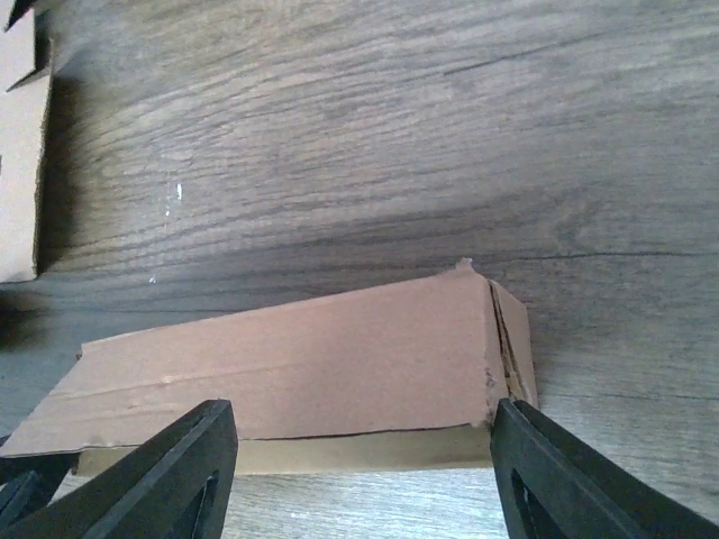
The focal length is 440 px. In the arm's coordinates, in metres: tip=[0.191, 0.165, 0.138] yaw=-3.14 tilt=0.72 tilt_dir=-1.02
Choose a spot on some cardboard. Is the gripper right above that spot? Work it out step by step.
Cardboard: pixel (385, 376)
Where the gripper would land: (388, 417)
Offset right in the image ≈ -0.003 m
Offset up in the image ≈ 0.009 m
Image right, in the arm's axes = (cos(yaw), sin(yaw)) = (cos(-3.14), sin(-3.14)) = (-1.000, -0.002)
Image up, in the arm's axes = (-sin(yaw), cos(yaw)) = (0.002, -1.000)
Move = offset right * image right + offset up * image up = -0.003 * (-1.000, -0.002) + 0.009 * (0.002, -1.000) = (0.003, -0.009) m
Goal = tip + move = (0.191, 0.165) + (0.003, -0.009) = (0.194, 0.156) m
Distance to move = sqrt(0.003^2 + (-0.009)^2) = 0.009 m
Lined up (within 0.02 m)? 0.009 < 0.02, so yes
